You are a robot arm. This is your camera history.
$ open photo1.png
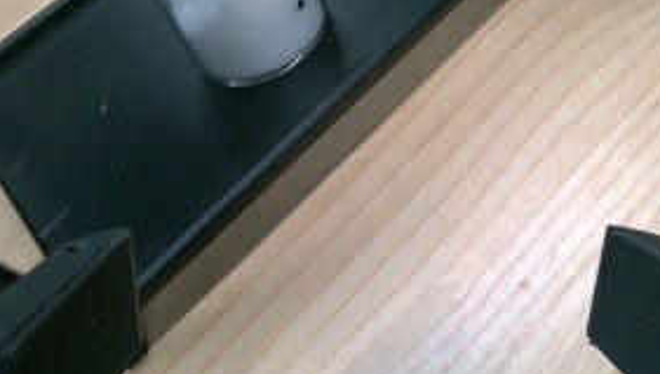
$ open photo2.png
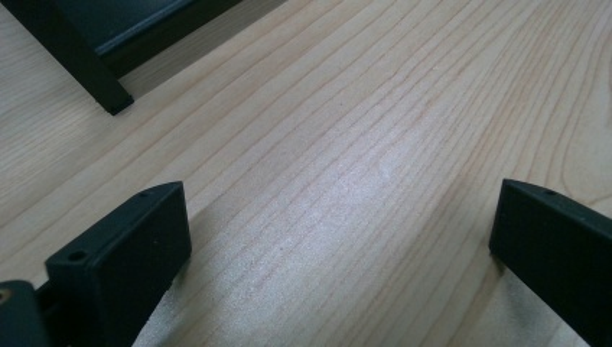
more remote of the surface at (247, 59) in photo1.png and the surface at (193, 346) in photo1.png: surface at (247, 59) in photo1.png
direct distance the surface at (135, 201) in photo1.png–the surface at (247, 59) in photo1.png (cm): 7.6
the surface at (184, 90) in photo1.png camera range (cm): 23.6
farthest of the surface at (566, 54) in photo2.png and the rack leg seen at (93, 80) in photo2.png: surface at (566, 54) in photo2.png
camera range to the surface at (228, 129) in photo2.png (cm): 8.4
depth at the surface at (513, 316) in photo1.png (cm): 14.0
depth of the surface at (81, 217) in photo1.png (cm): 20.6
